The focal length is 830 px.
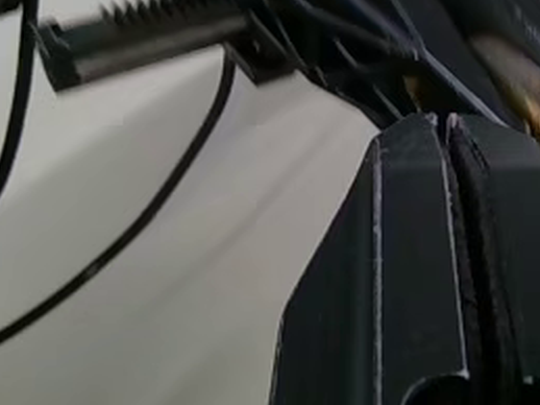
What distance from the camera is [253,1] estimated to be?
155mm

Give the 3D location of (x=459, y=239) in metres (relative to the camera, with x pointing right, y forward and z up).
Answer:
(0.016, 0.070, -0.003)

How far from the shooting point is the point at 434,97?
11.2cm

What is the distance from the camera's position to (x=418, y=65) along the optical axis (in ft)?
0.37

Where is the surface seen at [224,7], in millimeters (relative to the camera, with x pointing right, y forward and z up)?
(-9, 160, 38)

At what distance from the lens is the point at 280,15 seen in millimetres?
149

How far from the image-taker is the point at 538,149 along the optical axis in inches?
3.09

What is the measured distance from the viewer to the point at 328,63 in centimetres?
13.6

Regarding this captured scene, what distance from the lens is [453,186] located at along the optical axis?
7.5 centimetres

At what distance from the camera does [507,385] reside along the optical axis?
6.0cm

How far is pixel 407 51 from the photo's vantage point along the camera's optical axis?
0.11 m

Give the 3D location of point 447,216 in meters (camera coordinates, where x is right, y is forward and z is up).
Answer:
(0.015, 0.070, -0.001)

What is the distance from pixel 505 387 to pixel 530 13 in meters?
0.07
